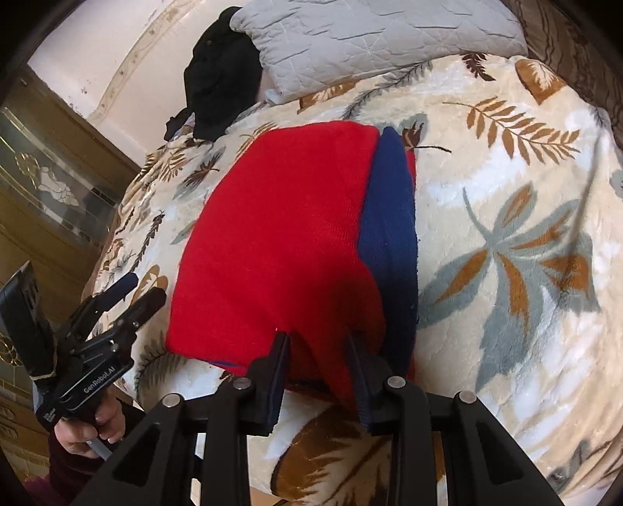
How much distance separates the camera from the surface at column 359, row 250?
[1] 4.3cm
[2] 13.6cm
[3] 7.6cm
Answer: [2]
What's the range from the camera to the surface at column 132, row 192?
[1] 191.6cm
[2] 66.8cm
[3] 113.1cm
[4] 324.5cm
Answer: [2]
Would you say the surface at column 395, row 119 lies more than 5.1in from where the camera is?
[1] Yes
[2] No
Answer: [1]
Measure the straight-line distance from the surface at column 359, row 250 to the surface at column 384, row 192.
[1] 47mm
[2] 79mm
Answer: [1]
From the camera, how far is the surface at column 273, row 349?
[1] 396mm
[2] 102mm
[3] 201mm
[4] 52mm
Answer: [2]
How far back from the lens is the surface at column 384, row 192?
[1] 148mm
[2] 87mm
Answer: [1]
